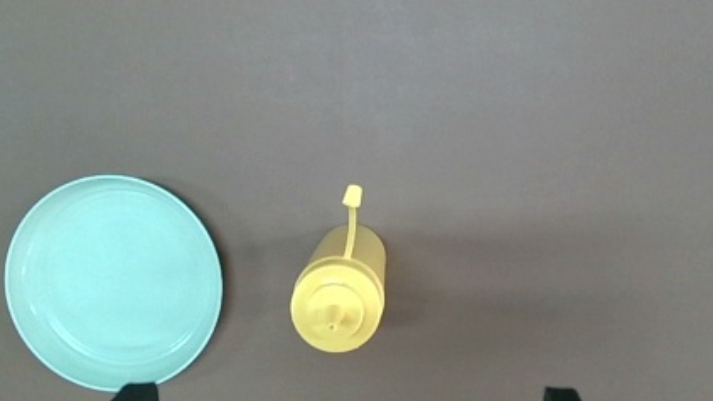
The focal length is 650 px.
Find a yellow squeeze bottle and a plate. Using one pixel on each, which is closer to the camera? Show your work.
Yellow squeeze bottle: at (337, 299), depth ~ 43.2 cm
Plate: at (113, 265), depth ~ 59.9 cm
Compare the depths: 43.2 < 59.9
Closer to the camera: yellow squeeze bottle
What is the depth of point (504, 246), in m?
0.60
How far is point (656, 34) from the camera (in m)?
0.58
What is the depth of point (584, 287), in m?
0.60
